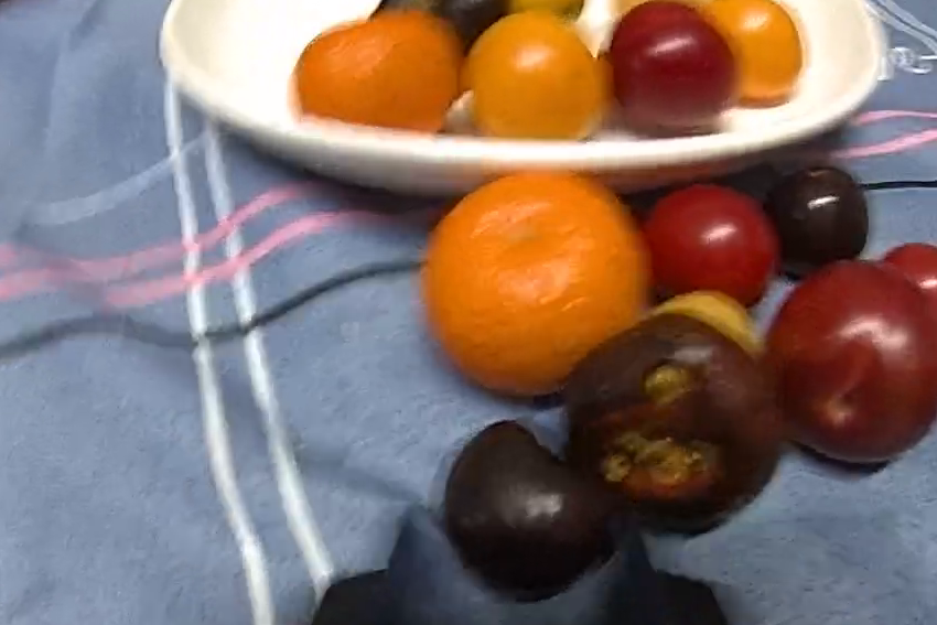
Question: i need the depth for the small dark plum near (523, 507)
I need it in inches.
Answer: 4.3 in.

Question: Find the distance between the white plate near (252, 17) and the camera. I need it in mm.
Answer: 221 mm.

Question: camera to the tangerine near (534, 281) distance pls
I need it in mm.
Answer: 123 mm.

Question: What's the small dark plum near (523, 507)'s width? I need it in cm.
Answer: 3.0 cm.

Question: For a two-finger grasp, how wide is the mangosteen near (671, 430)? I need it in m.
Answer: 0.035 m.

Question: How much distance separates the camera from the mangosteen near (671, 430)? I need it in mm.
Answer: 108 mm.

